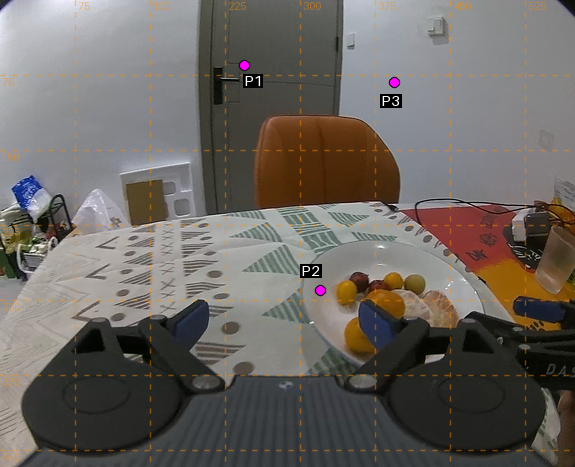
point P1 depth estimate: 52 inches
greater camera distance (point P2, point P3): point P3
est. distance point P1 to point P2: 60 inches
